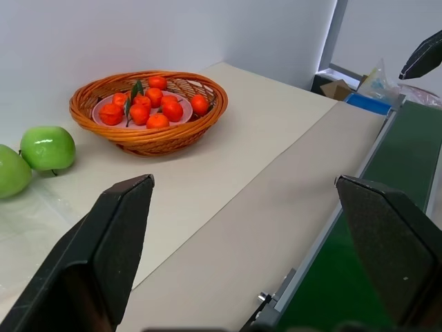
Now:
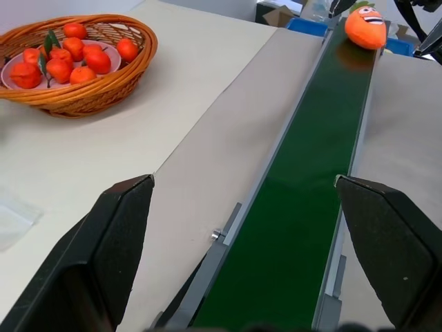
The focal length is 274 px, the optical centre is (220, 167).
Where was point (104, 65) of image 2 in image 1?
[177, 114]
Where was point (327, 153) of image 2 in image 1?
hidden
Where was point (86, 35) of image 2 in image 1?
[165, 87]
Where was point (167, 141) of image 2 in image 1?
[223, 192]
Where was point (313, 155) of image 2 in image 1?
hidden
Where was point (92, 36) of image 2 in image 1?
[170, 88]
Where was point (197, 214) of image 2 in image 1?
[244, 271]
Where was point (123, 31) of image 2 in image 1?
[198, 88]
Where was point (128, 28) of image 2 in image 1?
[202, 86]
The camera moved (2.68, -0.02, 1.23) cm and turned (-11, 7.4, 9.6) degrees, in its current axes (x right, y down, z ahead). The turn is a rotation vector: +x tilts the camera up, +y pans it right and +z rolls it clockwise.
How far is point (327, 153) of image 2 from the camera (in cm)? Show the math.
Match in image 1: hidden, so can't triangulate
Estimated depth ≈ 29.0 cm
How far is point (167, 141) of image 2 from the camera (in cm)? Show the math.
Match in image 1: (223, 192)
Lens distortion: small
Corrected for the turn = (223, 192) rotated by (11, -7.4, -9.6) degrees = (187, 142)
Parallax in x = 187 - 167 = 20 px
Pixels from centre = 187 - 220 = -33 px
Depth = (focal length · move right - pixels from centre · move ahead) / parallax = (274 · 2.68 - (-33) · 1.23) / 20 = (734.32 - (-40.59)) / 20 = 774.91 / 20 = 38.7 cm
